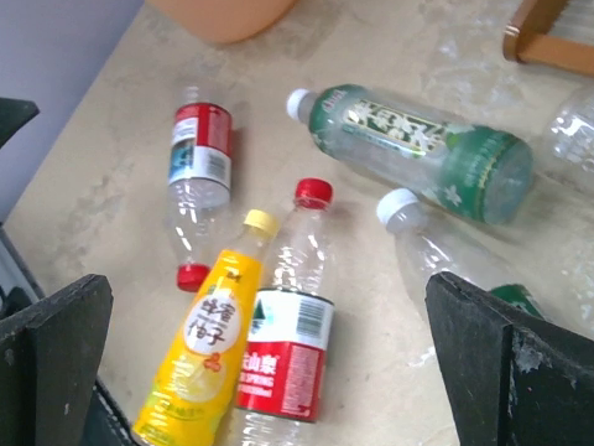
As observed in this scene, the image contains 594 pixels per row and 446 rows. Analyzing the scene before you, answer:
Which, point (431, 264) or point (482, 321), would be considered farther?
point (431, 264)

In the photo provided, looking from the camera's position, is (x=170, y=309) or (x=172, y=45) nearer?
(x=170, y=309)

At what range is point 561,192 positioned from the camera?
0.384 m

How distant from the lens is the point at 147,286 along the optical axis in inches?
22.87

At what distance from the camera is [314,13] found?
59.1 cm

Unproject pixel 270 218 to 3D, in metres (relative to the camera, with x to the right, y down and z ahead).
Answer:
(-0.025, -0.004, 0.485)

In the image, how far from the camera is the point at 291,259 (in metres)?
0.422

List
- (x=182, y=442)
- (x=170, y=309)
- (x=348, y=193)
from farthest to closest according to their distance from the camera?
(x=170, y=309), (x=348, y=193), (x=182, y=442)

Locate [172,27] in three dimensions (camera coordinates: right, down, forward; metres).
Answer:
(-0.175, -0.274, 0.743)

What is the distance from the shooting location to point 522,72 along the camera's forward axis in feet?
1.417

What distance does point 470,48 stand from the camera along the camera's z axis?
46.5 centimetres

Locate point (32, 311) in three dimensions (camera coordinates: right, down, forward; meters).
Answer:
(-0.056, 0.019, 0.109)

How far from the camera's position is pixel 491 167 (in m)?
0.348

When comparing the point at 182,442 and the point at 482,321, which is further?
the point at 182,442

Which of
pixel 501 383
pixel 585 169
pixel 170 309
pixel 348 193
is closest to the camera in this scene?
pixel 501 383

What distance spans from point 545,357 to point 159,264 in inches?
21.01

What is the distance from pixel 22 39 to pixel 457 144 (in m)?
0.673

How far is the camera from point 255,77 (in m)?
0.607

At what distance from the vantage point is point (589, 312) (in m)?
0.347

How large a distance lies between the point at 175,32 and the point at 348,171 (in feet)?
1.280

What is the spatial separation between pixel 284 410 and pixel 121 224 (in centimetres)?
36.4

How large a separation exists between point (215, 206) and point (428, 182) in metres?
0.229

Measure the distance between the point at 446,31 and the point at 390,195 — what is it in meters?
0.184
